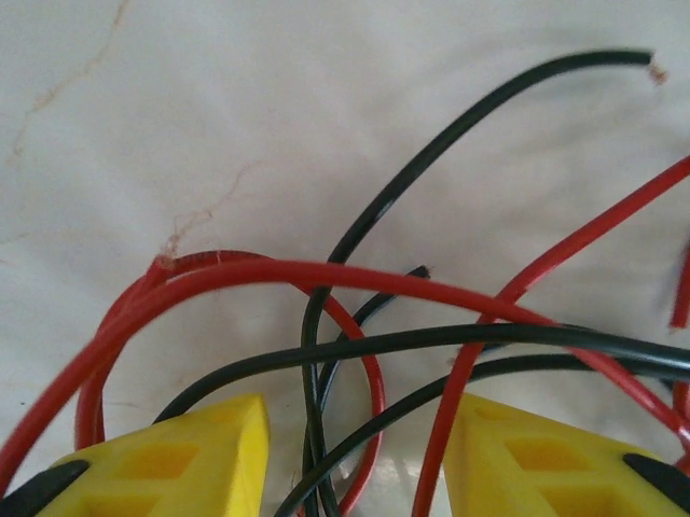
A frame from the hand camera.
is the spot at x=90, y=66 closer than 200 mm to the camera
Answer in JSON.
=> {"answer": true}
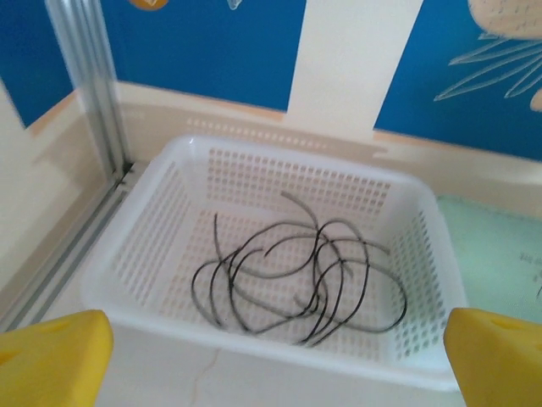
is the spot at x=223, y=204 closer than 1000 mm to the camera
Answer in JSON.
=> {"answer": true}
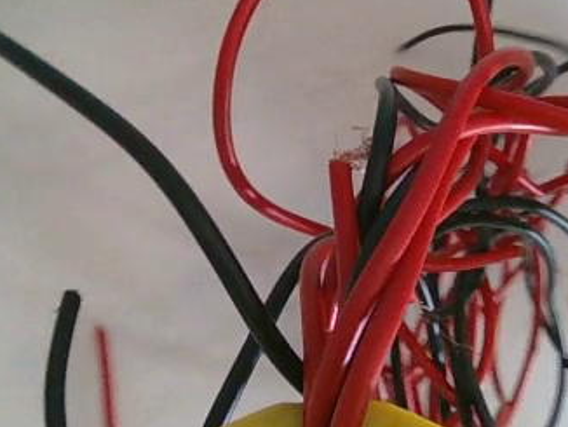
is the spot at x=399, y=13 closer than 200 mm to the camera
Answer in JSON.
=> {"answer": false}
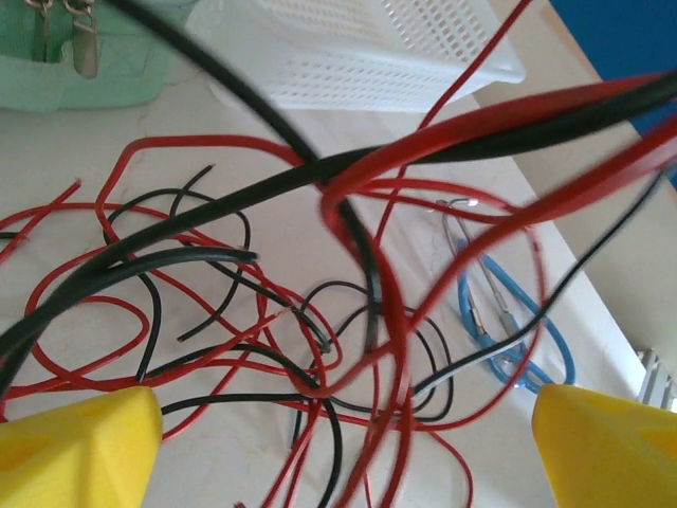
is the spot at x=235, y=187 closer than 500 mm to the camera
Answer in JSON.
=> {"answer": true}
